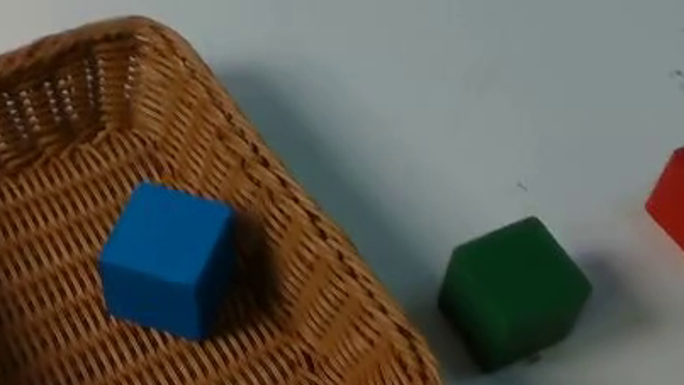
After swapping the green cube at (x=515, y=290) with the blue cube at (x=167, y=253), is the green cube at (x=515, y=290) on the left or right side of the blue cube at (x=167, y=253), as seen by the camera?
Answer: left
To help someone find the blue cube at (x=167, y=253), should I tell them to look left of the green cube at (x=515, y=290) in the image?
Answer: yes
